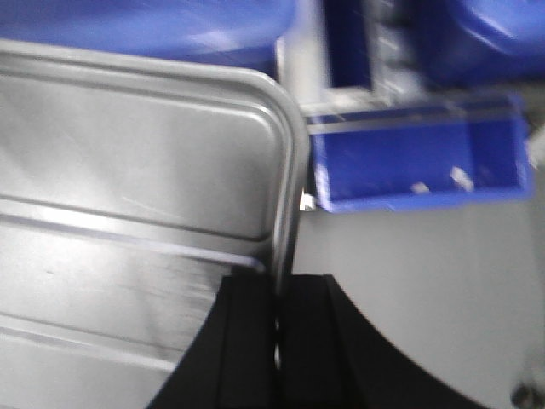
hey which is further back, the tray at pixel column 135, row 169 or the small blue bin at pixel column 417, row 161 the small blue bin
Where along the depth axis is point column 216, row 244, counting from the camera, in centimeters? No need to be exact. 13 cm
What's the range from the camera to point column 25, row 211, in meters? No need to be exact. 0.14 m
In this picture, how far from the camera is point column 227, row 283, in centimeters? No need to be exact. 10 cm
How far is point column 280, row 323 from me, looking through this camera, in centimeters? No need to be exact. 9 cm
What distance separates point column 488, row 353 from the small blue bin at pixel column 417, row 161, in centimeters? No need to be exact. 50 cm
